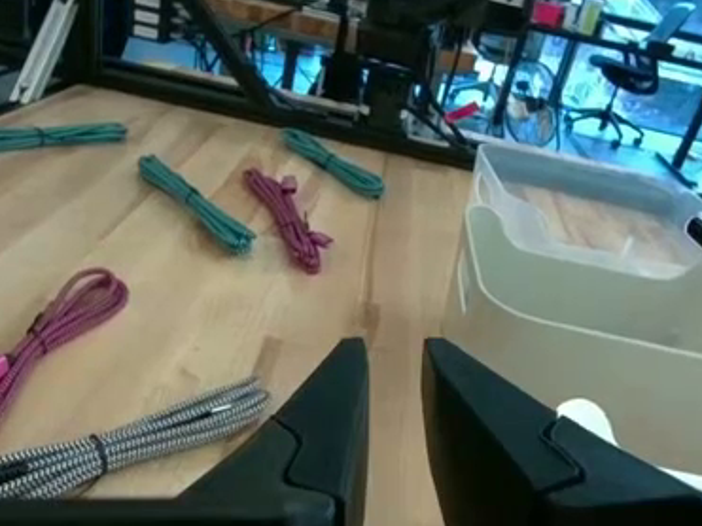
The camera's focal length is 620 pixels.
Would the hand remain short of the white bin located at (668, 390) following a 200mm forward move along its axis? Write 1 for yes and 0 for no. 0
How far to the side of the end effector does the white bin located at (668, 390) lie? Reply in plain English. The lateral move that lines the hand up with the white bin located at (668, 390) is 142mm to the right.
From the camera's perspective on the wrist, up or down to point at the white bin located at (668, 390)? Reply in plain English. Seen from the hand camera, aiming at the white bin located at (668, 390) calls for a shift down.
